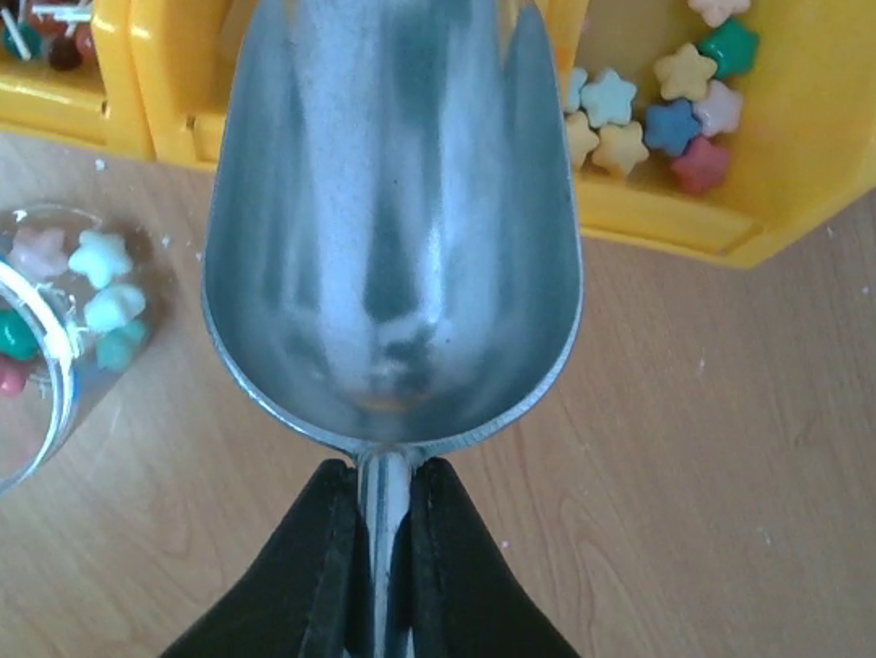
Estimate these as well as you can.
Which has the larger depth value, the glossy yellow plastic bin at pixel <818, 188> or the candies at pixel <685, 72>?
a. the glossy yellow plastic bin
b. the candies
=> b
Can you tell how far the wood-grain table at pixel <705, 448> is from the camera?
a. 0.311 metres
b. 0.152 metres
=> a
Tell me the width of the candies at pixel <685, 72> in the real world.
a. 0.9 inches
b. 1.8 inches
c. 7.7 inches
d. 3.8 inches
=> a
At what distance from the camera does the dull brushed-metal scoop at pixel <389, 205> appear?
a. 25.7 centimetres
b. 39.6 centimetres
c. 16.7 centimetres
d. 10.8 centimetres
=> d
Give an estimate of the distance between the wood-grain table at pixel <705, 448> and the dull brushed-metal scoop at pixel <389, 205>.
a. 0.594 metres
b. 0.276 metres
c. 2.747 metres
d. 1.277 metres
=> b
